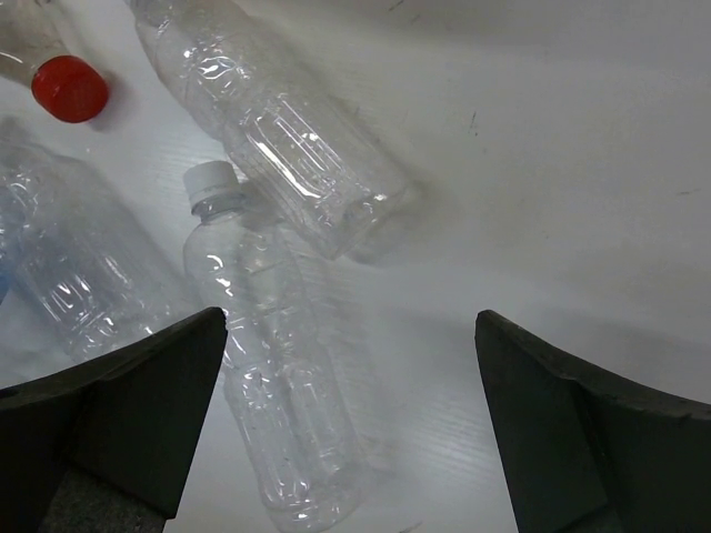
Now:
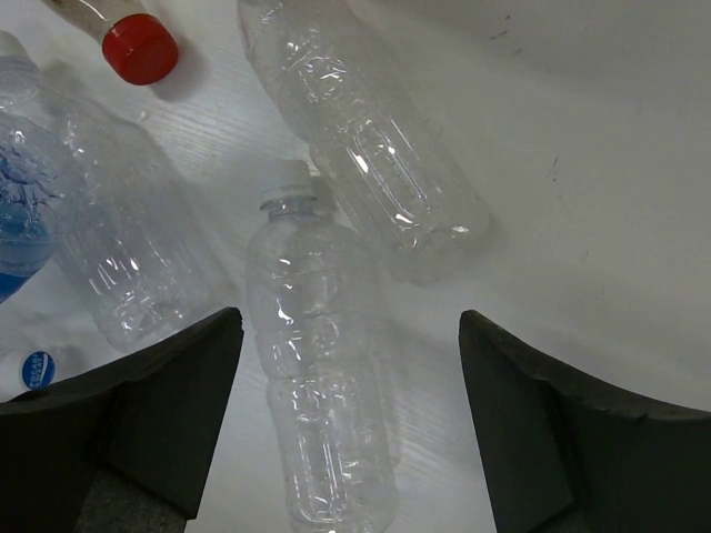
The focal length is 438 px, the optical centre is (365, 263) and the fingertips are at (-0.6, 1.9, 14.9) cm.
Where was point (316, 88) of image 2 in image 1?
[211, 88]
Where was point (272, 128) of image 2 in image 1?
[200, 139]
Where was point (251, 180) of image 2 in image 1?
[187, 190]
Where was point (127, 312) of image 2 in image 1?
[83, 331]
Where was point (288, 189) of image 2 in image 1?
[210, 189]
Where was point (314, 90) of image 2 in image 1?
[211, 90]
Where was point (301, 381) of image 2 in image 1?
[255, 372]
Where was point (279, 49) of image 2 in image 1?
[175, 59]
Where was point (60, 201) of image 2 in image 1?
[2, 236]
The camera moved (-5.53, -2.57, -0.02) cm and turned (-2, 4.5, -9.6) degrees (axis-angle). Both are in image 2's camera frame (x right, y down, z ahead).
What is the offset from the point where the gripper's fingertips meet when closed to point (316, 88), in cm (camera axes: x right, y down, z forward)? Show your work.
Match in image 1: (211, 88)
Lens distortion: small
With the camera's turn undone = (211, 88) rotated by (2, -4.5, 9.6) degrees = (203, 37)
Shift in x = 203 - 316 = -113 px
Pixels from centre = 203 - 365 = -162 px
Depth = (focal length · move right - pixels from centre · move ahead) / shift = (438 · (-5.53) - (-162) · (-0.02)) / (-113) = (-2422.14 - 3.24) / (-113) = -2425.38 / (-113) = 21.5 cm
Right of the camera = (x - centre x) · depth / focal length = (316 - 365) · 21.5 / 438 = -2.4 cm
Down from the camera = (y - centre y) · depth / focal length = (88 - 263) · 21.5 / 438 = -8.6 cm
Offset = (right, down, depth) - fingertips = (-2.4, -8.6, 21.5) - (-0.6, 1.9, 14.9) = (-1.8, -10.5, 6.6) cm
Would closing now pinch that exact spot? no
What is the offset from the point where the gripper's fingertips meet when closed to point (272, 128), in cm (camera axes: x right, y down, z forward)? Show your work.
Match in image 1: (200, 139)
Lens distortion: small
With the camera's turn undone = (200, 139) rotated by (2, -4.5, 9.6) degrees = (183, 88)
Shift in x = 183 - 272 = -89 px
Pixels from centre = 183 - 365 = -182 px
Depth = (focal length · move right - pixels from centre · move ahead) / shift = (438 · (-5.53) - (-182) · (-0.02)) / (-89) = (-2422.14 - 3.64) / (-89) = -2425.78 / (-89) = 27.3 cm
Right of the camera = (x - centre x) · depth / focal length = (272 - 365) · 27.3 / 438 = -5.8 cm
Down from the camera = (y - centre y) · depth / focal length = (128 - 263) · 27.3 / 438 = -8.4 cm
Offset = (right, down, depth) - fingertips = (-5.8, -8.4, 27.3) - (-0.6, 1.9, 14.9) = (-5.2, -10.3, 12.4) cm
Would closing now pinch that exact spot? no
